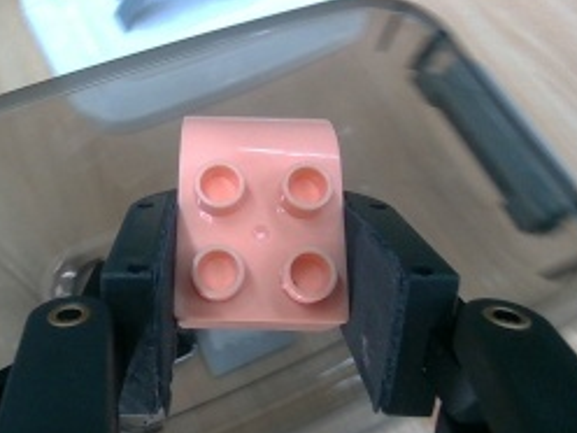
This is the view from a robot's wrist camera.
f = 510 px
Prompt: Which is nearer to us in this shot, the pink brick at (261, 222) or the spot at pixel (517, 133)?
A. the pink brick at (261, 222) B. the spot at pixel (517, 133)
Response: A. the pink brick at (261, 222)

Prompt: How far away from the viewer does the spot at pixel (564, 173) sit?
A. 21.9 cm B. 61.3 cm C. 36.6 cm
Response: A. 21.9 cm

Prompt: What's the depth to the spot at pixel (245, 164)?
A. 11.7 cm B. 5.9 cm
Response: A. 11.7 cm

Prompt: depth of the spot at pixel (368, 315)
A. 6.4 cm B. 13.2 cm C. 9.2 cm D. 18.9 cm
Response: C. 9.2 cm

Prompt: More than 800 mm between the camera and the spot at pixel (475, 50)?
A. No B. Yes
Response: A. No

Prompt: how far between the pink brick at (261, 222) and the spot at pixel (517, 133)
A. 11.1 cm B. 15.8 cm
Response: B. 15.8 cm

